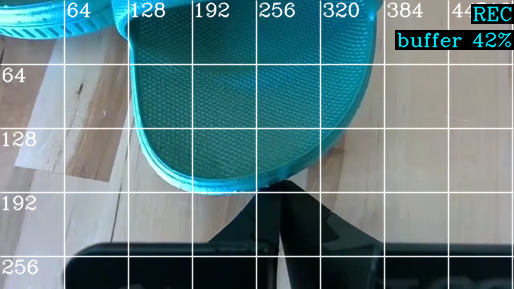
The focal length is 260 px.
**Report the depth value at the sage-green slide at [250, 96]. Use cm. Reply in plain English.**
The z-distance from the camera to the sage-green slide at [250, 96] is 11.2 cm.

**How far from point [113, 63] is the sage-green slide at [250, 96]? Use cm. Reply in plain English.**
From the sage-green slide at [250, 96] to point [113, 63] it is 7.3 cm.

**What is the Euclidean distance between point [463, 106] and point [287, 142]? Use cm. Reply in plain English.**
Point [287, 142] lies at a distance from point [463, 106] of about 9.5 cm.

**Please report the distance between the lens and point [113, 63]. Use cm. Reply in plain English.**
The distance between the lens and point [113, 63] is 12.8 cm.

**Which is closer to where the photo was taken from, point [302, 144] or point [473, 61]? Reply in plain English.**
Comparing point [302, 144] and point [473, 61], the smaller distance from the camera belongs to point [302, 144].

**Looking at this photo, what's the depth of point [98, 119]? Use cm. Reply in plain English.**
In this image, the depth of point [98, 119] is roughly 12.3 cm.

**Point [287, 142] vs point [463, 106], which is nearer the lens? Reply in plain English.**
Point [287, 142] and point [463, 106] differ in depth, and the closer of them is point [287, 142].

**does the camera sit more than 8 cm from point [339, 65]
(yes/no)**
Yes.

